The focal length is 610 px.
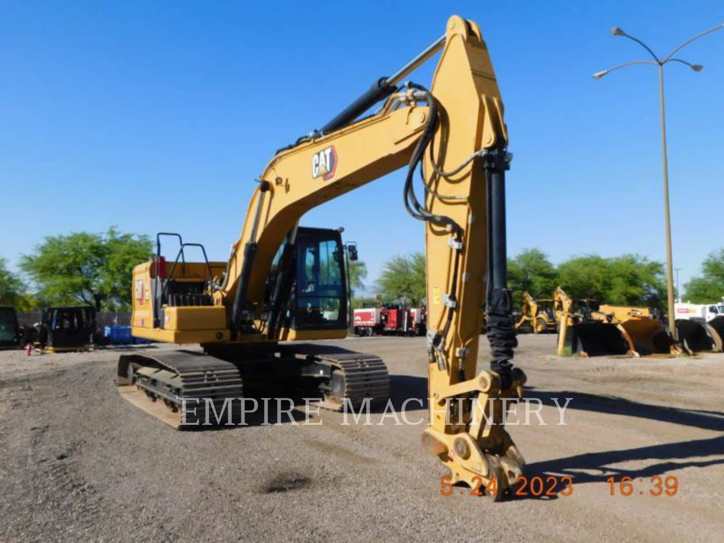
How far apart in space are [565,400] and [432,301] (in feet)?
18.0

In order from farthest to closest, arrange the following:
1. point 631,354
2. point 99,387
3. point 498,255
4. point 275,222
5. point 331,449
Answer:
point 631,354
point 99,387
point 275,222
point 331,449
point 498,255

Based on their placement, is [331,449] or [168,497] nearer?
[168,497]

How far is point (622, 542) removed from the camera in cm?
422

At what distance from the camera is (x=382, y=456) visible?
6676mm

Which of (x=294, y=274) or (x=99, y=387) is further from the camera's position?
(x=99, y=387)

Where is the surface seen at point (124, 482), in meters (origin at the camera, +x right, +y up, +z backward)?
(-2.26, -2.02, -5.83)

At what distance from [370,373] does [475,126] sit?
5042 mm

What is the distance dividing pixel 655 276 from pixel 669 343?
155 feet

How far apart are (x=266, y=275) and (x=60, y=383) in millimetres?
6512

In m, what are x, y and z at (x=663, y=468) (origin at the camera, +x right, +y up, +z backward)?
(2.97, -1.94, -6.02)

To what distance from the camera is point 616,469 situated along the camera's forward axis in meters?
5.99

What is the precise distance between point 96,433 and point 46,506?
3083mm

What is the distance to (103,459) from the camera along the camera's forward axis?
670cm

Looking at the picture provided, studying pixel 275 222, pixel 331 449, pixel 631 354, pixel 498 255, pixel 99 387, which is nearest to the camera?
pixel 498 255

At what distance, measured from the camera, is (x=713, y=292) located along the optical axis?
205 feet

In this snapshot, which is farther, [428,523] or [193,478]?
[193,478]

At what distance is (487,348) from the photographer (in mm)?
24734

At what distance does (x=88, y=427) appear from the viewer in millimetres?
8477

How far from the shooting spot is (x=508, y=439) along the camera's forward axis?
208 inches

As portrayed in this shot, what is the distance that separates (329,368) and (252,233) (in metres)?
2.57

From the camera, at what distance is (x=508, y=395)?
5.23m

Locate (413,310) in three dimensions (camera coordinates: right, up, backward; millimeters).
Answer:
(3178, -2427, -38094)
